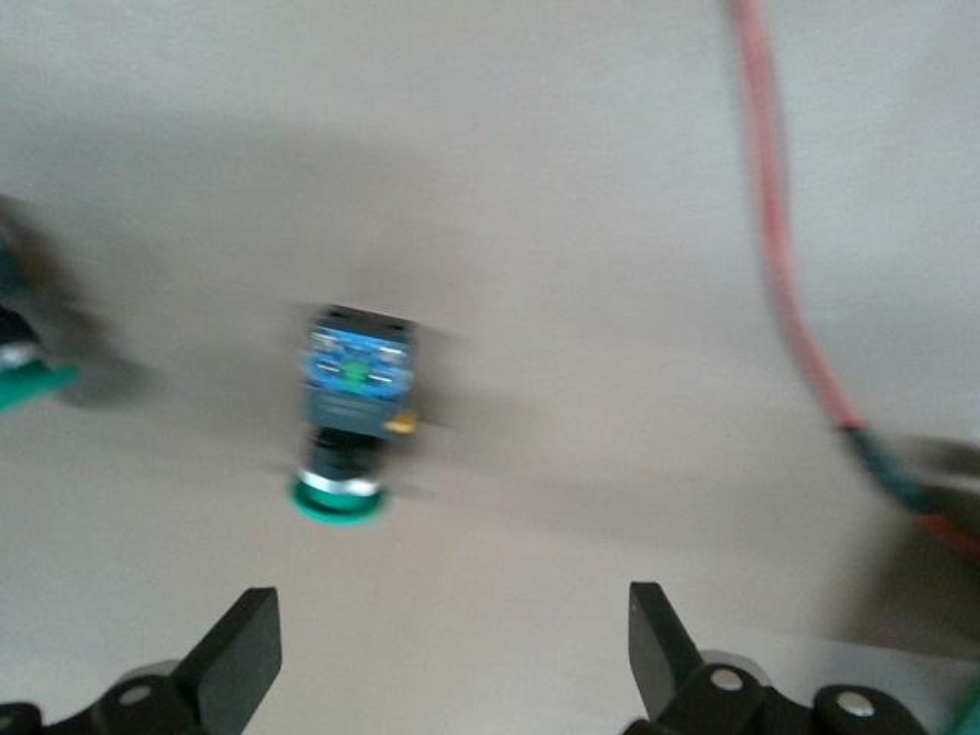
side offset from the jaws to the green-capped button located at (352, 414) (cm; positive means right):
-4
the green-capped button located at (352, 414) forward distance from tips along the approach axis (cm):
6
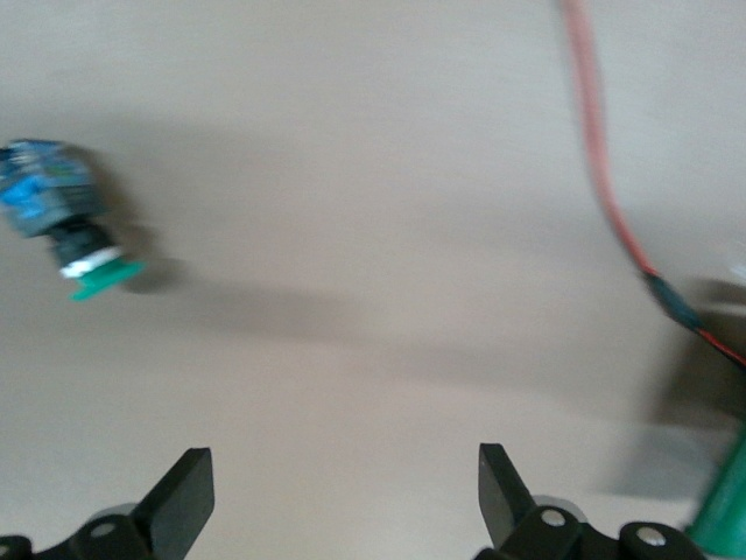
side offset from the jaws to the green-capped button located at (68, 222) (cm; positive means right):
-15
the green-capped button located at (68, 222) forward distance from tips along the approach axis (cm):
7
